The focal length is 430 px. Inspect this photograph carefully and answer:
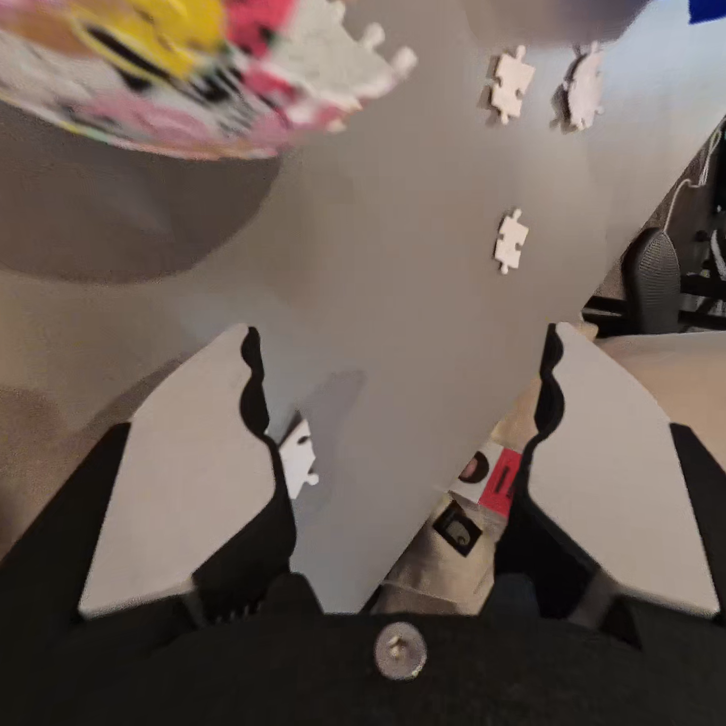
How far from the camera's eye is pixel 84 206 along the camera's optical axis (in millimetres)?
138

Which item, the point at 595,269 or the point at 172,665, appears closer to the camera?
the point at 172,665

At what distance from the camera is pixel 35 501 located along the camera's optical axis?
155 mm

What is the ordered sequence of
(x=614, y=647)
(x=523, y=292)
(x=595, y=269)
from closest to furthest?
(x=614, y=647) < (x=523, y=292) < (x=595, y=269)

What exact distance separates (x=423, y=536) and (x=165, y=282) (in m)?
0.274

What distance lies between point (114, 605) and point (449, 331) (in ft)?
0.725

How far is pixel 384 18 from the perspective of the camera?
174 millimetres

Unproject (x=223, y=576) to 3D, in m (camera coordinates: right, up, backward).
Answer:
(-0.020, -0.031, -0.067)

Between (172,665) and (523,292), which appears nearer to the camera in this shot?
(172,665)

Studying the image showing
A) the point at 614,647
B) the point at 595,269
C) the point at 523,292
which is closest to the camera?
the point at 614,647

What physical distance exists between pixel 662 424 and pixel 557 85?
0.857ft

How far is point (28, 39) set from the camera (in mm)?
55

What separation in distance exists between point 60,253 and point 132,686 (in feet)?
0.422

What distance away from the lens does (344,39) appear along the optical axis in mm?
68

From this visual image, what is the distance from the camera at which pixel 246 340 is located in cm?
11.7

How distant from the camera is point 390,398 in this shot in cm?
24.4

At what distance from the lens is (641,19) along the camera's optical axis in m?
0.286

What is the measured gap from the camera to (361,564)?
0.894 feet

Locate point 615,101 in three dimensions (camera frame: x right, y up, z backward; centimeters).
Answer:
(19.2, 19.6, -29.7)

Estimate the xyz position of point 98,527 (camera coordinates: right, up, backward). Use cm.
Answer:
(-4.0, -2.5, -7.2)

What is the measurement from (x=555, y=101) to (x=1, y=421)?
0.316 metres

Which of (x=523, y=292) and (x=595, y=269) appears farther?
(x=595, y=269)

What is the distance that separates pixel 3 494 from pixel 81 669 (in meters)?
0.122
